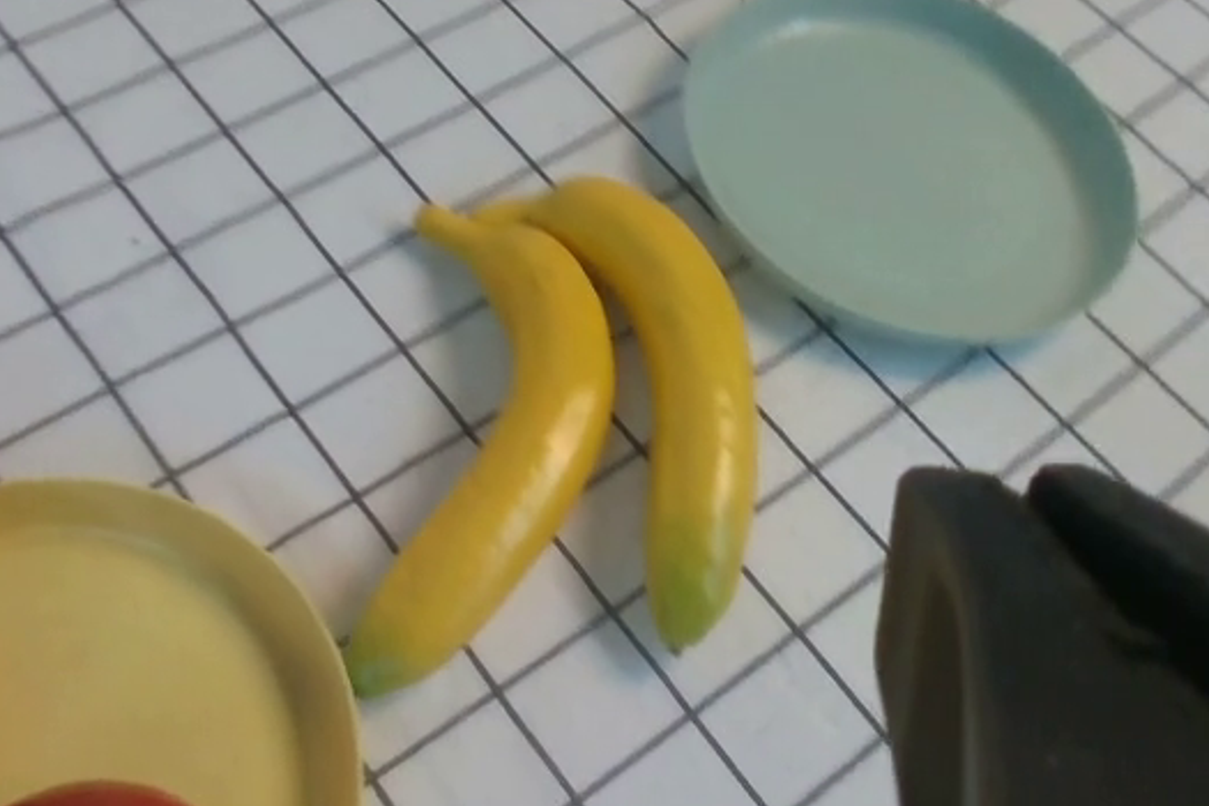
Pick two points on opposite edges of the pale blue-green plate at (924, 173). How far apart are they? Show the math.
Real size ≈ 17.9 cm
Opposite edges: (684, 90), (1136, 228)
Apparent size = sqrt((1136 - 684)^2 + (228 - 90)^2) = 473 px
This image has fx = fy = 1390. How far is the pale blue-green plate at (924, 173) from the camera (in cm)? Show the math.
Depth = focal length * real size / apparent size = 1390 * 17.9 / 473 = 52.6 cm
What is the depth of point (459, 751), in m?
0.42
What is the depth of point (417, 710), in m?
0.43
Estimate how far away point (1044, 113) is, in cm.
56.9
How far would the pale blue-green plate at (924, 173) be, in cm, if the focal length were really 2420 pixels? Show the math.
Depth = focal length * real size / apparent size = 2420 * 17.9 / 473 = 91.6 cm
